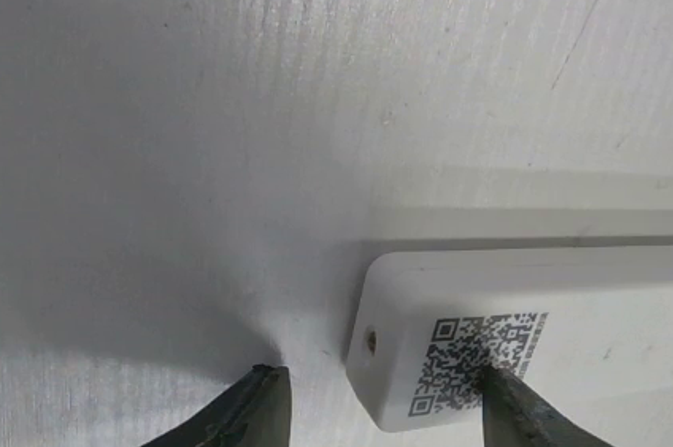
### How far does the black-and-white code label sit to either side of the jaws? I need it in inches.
Right 0.7 inches

